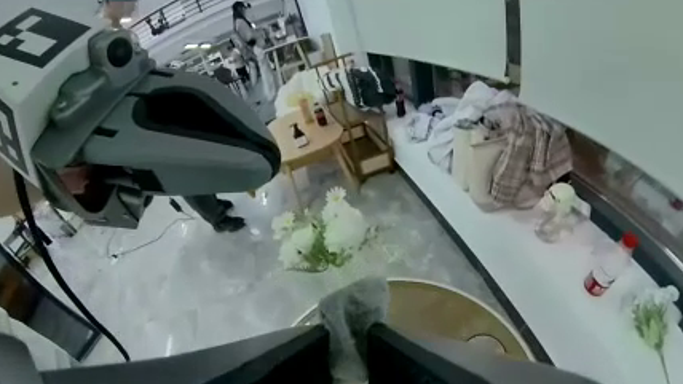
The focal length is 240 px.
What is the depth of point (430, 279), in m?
1.097
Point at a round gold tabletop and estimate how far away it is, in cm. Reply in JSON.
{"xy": [460, 319], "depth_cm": 51.9}
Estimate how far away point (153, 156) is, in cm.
10.0
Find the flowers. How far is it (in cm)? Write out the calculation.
Pixel: (321, 231)
Edge pixels: (278, 257), (362, 214)
Span in the image = sqrt((362 - 278)**2 + (257 - 214)**2) = 94 px
Actual span ~ 15.4 cm
Distance = focal length * actual span / span in the image = 240 * 15.4 / 94 = 39.3 cm
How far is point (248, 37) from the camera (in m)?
2.908
